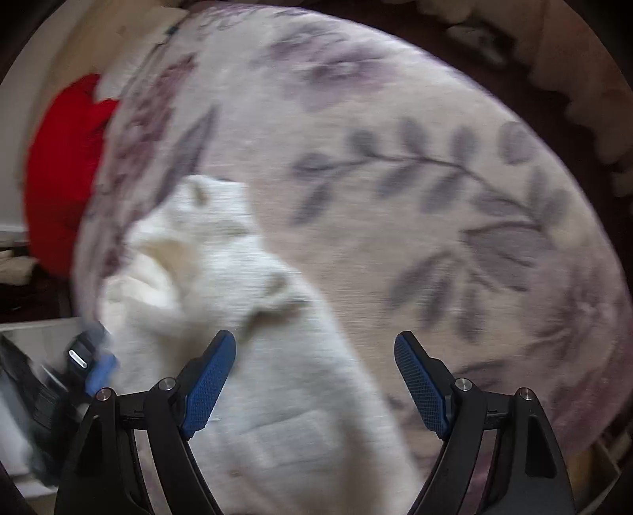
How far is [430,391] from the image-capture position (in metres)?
0.069

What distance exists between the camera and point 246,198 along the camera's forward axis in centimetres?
27.0

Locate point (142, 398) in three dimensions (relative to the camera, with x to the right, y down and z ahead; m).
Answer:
(-0.059, 0.044, 0.058)

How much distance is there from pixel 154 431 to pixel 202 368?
0.108 feet

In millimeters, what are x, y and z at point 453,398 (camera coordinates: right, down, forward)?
(44, 42, 61)

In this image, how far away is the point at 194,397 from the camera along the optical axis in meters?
0.064

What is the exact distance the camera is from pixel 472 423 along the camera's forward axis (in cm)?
4.8

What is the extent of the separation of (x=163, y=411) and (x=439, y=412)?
85 millimetres

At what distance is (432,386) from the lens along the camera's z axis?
0.223ft

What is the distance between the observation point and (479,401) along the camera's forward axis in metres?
0.055

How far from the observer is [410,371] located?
0.087 m

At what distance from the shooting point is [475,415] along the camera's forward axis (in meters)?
0.050

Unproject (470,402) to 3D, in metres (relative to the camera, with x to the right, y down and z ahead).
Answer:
(0.048, 0.041, 0.055)

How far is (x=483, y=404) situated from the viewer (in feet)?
0.174
